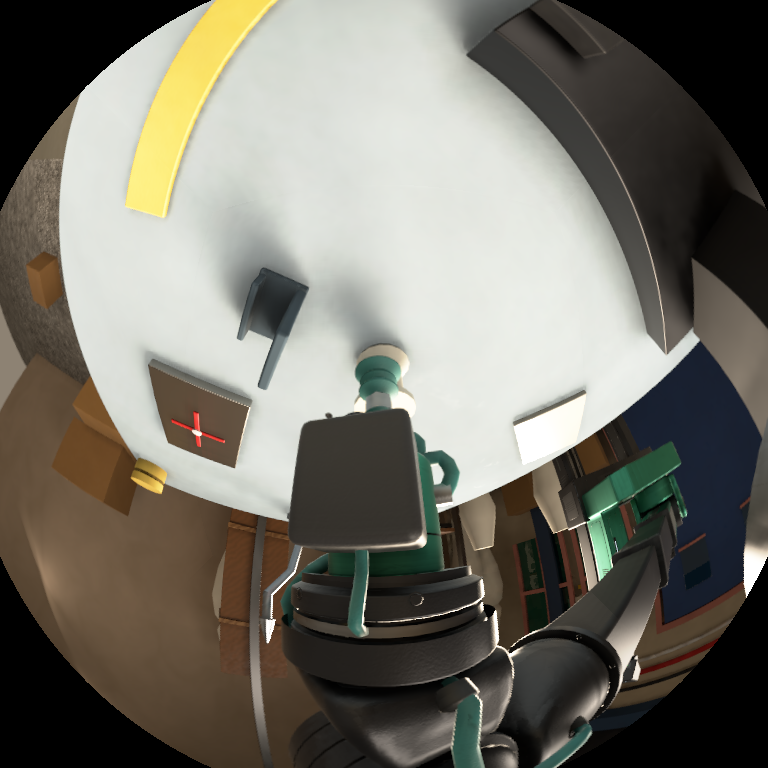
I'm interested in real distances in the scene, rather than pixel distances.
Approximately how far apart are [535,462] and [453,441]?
10.15 inches

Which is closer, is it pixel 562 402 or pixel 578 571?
pixel 562 402

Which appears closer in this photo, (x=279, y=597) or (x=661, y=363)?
(x=661, y=363)

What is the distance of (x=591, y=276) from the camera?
0.160 metres

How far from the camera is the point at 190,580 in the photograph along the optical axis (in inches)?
44.96

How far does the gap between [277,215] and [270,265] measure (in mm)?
38

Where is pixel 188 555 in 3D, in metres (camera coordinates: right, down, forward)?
(-1.569, 1.376, 1.268)

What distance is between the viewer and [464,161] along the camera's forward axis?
0.108 metres

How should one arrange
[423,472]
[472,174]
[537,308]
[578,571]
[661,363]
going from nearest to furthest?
[423,472] → [472,174] → [537,308] → [661,363] → [578,571]

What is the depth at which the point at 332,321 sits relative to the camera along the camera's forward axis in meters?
0.197

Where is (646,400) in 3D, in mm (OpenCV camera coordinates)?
(2633, 166, 1561)

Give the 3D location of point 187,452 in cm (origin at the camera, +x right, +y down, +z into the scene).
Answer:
(-38.1, 13.3, 37.6)

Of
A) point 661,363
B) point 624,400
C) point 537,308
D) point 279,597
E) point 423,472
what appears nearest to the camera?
point 423,472

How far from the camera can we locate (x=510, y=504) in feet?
8.005

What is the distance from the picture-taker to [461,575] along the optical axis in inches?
2.15

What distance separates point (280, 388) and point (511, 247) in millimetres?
250

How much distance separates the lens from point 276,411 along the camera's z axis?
0.282 meters

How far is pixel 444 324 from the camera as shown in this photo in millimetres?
203

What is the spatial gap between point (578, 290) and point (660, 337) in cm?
14.7

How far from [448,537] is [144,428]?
10.738 ft

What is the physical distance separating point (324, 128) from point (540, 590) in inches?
133.20

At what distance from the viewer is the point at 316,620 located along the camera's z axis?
0.139ft
